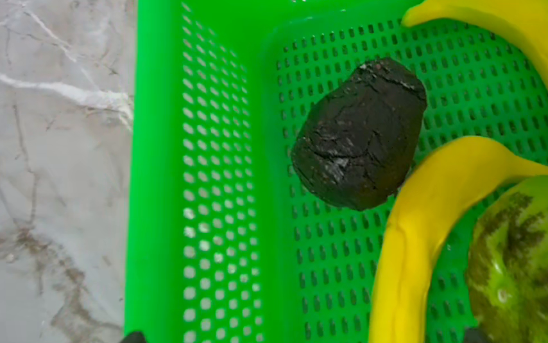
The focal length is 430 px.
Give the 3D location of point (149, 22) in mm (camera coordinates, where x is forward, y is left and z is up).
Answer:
(199, 58, 66)

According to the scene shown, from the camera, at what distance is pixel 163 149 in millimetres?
181

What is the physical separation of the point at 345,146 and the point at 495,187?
7.8 centimetres

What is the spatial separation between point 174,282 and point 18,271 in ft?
0.56

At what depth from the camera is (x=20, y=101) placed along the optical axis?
12.91 inches

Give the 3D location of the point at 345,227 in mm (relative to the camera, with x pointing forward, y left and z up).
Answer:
(244, -41, -28)

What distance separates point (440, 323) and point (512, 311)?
0.06 meters

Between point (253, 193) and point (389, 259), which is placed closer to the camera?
point (389, 259)

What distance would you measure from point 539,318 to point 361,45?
17.7cm

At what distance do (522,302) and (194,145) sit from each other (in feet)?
0.47

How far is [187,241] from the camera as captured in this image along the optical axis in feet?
0.59

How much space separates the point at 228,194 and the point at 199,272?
4.4cm

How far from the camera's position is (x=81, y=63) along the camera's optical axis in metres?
0.33

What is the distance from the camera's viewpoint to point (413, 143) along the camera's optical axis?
0.670ft

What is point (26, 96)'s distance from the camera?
1.075 feet

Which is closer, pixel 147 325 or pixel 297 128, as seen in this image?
pixel 147 325

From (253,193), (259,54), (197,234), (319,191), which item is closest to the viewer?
(197,234)

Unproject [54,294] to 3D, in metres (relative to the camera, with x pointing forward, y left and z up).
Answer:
(0.281, 0.130, -0.066)

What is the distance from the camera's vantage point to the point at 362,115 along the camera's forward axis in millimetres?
200

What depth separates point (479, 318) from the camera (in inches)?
7.19

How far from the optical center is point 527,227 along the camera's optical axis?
0.16 m

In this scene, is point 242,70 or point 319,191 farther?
point 242,70

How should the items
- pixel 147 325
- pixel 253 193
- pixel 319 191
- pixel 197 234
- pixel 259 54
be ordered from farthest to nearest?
1. pixel 259 54
2. pixel 253 193
3. pixel 319 191
4. pixel 197 234
5. pixel 147 325
